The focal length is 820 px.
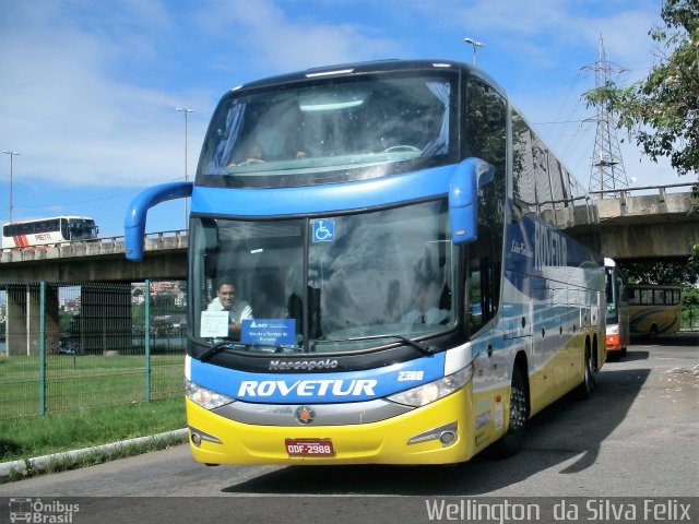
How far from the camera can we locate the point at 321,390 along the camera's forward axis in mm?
7004

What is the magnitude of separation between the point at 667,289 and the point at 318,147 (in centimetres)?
4807

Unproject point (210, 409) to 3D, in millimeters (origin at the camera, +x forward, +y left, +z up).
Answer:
(7418, 1253, -1332)

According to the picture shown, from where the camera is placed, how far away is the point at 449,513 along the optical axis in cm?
654

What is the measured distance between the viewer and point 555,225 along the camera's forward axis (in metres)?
12.5

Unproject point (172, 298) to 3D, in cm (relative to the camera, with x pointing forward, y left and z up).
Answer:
(1540, 332, -68)

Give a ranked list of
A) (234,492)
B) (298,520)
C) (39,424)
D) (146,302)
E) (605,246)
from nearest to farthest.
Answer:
(298,520) → (234,492) → (39,424) → (146,302) → (605,246)

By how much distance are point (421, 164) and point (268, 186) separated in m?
1.42

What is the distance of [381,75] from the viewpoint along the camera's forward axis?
797 cm

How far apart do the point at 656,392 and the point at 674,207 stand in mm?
16707

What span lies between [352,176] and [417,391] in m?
2.00

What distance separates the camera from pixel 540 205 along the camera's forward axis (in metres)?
11.2

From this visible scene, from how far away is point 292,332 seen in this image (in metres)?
7.25

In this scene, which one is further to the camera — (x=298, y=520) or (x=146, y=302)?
(x=146, y=302)

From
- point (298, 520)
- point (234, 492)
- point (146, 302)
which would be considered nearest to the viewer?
point (298, 520)

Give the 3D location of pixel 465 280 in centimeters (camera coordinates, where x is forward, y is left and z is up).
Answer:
(724, -102, -16)

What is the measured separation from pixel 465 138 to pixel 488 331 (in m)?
1.86

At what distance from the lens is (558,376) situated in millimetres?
12055

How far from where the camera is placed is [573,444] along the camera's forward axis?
9883 mm

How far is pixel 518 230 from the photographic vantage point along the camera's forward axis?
31.3 ft

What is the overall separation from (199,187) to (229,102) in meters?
1.03

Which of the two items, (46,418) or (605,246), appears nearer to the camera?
(46,418)

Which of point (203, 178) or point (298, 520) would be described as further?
point (203, 178)
